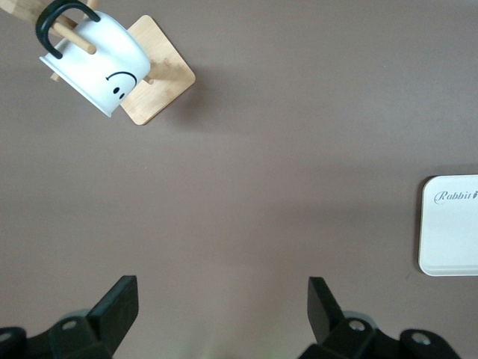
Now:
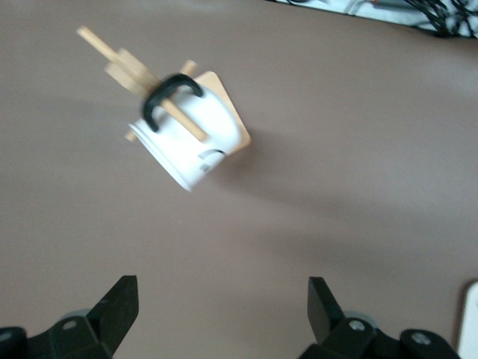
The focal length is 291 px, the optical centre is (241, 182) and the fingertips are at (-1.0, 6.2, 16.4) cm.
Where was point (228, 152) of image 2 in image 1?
[143, 76]
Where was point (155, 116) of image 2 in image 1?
[57, 44]
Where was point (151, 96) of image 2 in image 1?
[41, 21]
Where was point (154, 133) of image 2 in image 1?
[58, 60]
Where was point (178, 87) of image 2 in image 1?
[73, 12]
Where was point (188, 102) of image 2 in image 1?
[87, 27]
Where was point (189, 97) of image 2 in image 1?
[88, 23]
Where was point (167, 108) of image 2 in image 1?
[57, 31]
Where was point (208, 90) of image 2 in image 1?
[104, 15]
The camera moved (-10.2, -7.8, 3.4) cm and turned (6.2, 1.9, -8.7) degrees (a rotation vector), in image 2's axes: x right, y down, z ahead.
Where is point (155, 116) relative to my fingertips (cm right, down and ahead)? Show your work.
Match in image 1: (57, 44)
Lens distortion: small
Corrected for the turn = (57, 44) rotated by (-6.2, -1.9, 8.7) degrees = (73, 53)
Shift in x = 73 - 155 = -82 px
Pixels from centre = 73 - 241 = -168 px
Depth = (focal length * move right - pixels from centre * move ahead) / shift = (291 * (-10.2) - (-168) * 3.4) / (-82) = (-2968.2 - (-571.2)) / (-82) = -2397 / (-82) = 29.2 cm
Right of the camera = (x - centre x) * depth / focal length = (155 - 241) * 29.2 / 291 = -8.6 cm
Down from the camera = (y - centre y) * depth / focal length = (116 - 182) * 29.2 / 291 = -6.6 cm
Offset = (right, down, depth) - fingertips = (-8.6, -6.6, 29.2) - (-1.0, 6.2, 16.4) = (-7.6, -12.8, 12.8) cm
Is that point where the fingertips would close? no
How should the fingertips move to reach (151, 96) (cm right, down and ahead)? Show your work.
Match in image 1: (41, 21)
Lens distortion: small
Corrected for the turn = (41, 21) rotated by (-6.2, -1.9, 8.7) degrees = (62, 30)
Shift in x = 62 - 151 = -89 px
Pixels from centre = 62 - 241 = -179 px
Depth = (focal length * move right - pixels from centre * move ahead) / shift = (291 * (-10.2) - (-179) * 3.4) / (-89) = (-2968.2 - (-608.6)) / (-89) = -2359.6 / (-89) = 26.5 cm
Right of the camera = (x - centre x) * depth / focal length = (151 - 241) * 26.5 / 291 = -8.2 cm
Down from the camera = (y - centre y) * depth / focal length = (96 - 182) * 26.5 / 291 = -7.8 cm
Offset = (right, down, depth) - fingertips = (-8.2, -7.8, 26.5) - (-1.0, 6.2, 16.4) = (-7.2, -14.0, 10.1) cm
Is that point where the fingertips would close? no
